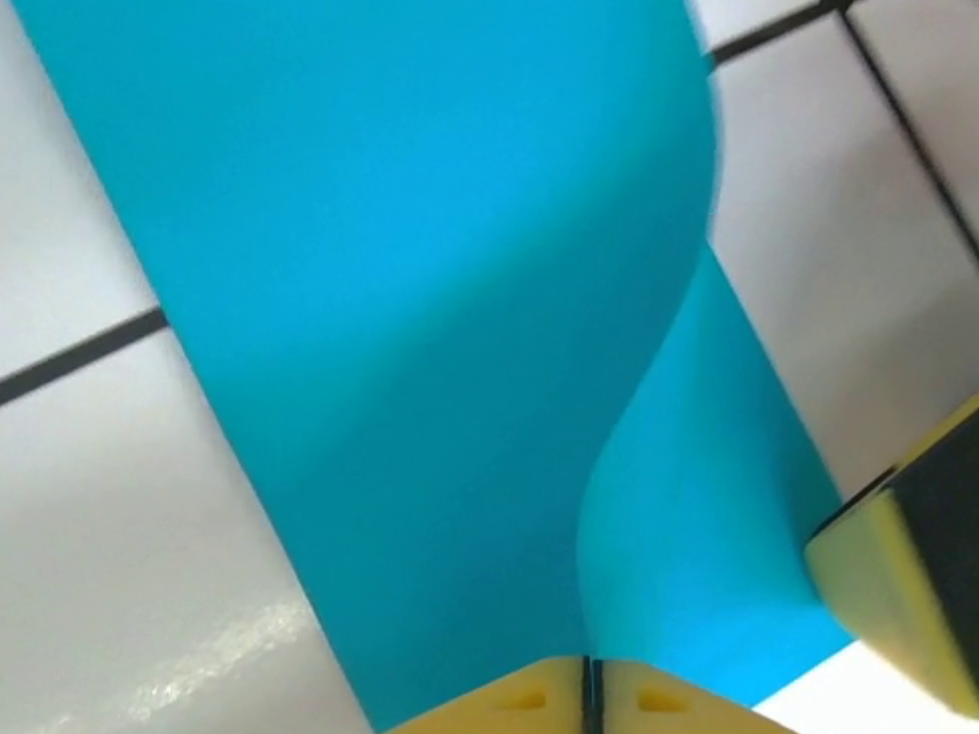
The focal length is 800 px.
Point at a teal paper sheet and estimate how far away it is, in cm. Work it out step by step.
Location: (406, 161)
Endpoints: (207, 393), (715, 143)
Size in the image = √((715 - 207)² + (393 - 143)²) = 566 px
Actual size ≈ 10.4 cm
Depth = focal length × actual size / size in the image = 800 × 10.4 / 566 = 14.7 cm
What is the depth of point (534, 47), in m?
0.150
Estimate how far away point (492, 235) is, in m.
0.144
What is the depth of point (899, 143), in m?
0.165
